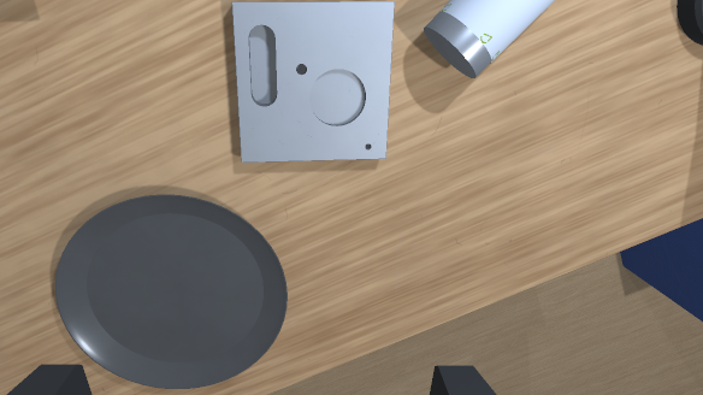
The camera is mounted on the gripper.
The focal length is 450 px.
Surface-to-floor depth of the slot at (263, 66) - 1.3 cm
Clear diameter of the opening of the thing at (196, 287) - 20.7 cm
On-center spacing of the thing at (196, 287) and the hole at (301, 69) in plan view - 23.8 cm
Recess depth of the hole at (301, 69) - 1.1 cm
